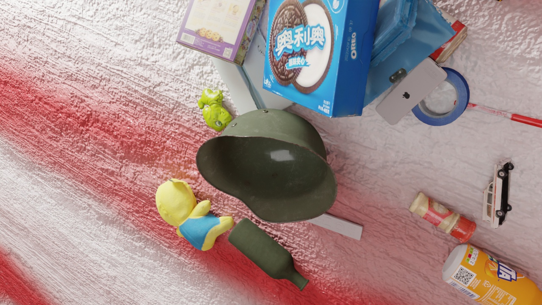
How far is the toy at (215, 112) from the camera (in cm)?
86.8
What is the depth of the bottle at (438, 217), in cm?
68.7
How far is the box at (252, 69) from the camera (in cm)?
79.5
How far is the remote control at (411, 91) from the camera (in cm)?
63.8
